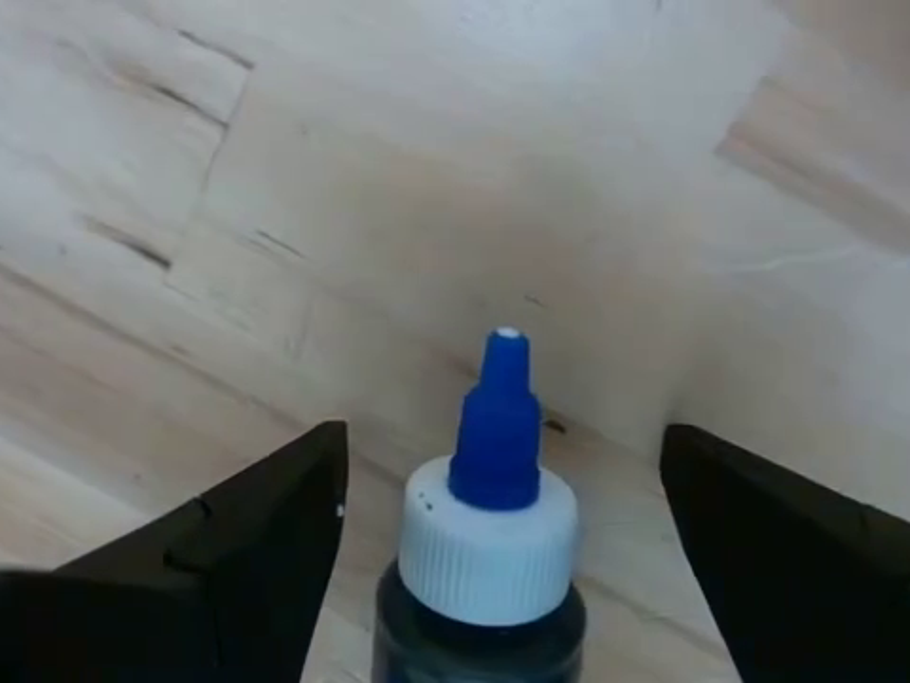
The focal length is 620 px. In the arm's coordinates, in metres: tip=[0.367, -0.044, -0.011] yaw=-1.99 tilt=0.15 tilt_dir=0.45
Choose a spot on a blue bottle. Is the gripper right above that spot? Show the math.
Blue bottle: at (486, 515)
Where the gripper would land: (511, 450)
Gap right in the image ~ -0.003 m
Gap up in the image ~ 0.001 m
Image right, in the arm's axes = (cos(yaw), sin(yaw)) = (cos(-1.99), sin(-1.99)) = (-0.407, -0.913)
Image up, in the arm's axes = (-sin(yaw), cos(yaw)) = (0.913, -0.407)
Move = gap right * image right + gap up * image up = -0.003 * (-0.407, -0.913) + 0.001 * (0.913, -0.407) = (0.002, 0.002) m
Target = tip + move = (0.367, -0.044) + (0.002, 0.002) = (0.369, -0.042) m
Distance to move = sqrt(0.002**2 + 0.002**2) = 0.003 m
Lined up (within 0.02 m)? 0.003 < 0.02, so yes
